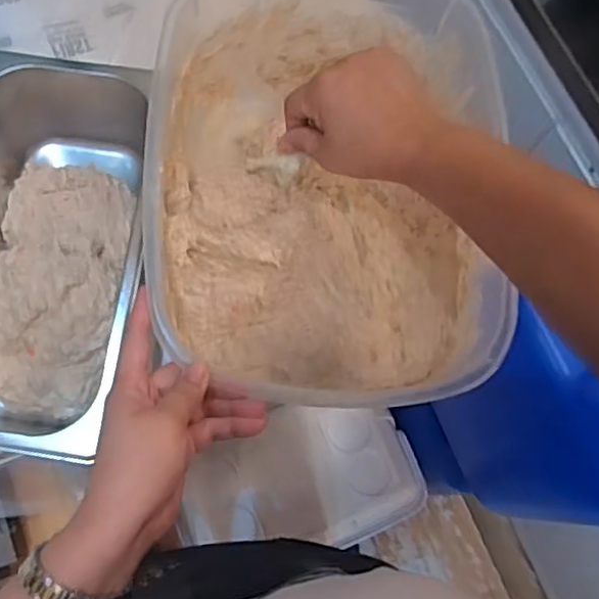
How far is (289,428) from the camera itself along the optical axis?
1.076 m

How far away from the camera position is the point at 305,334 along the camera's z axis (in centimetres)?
50.1

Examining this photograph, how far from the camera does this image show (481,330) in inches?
18.80

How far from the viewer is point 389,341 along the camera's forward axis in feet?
1.707

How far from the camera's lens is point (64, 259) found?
20.66 inches

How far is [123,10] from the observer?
26.01 inches

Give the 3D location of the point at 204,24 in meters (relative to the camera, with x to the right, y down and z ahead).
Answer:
(-0.083, -0.232, 0.537)

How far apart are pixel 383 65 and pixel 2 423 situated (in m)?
0.421

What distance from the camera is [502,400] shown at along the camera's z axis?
2.823 feet

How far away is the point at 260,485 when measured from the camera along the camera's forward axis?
1052 millimetres

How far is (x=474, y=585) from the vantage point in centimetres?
133.8

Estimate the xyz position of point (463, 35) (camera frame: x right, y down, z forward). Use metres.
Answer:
(0.126, -0.212, 0.538)

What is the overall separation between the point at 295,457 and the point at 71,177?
650 millimetres

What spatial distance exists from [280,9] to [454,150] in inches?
9.46

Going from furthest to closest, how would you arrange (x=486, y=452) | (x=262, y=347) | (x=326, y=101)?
(x=486, y=452) → (x=262, y=347) → (x=326, y=101)

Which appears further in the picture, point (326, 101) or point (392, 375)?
point (392, 375)

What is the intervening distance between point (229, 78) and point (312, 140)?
7.14 inches

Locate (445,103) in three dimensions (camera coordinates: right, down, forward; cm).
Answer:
(12.1, -17.0, 58.2)

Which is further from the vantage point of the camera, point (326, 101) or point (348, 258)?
point (348, 258)

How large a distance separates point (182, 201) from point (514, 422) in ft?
1.821

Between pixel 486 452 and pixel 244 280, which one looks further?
pixel 486 452

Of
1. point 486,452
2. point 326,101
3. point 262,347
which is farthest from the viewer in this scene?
point 486,452

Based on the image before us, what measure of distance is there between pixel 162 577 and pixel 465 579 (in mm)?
1106
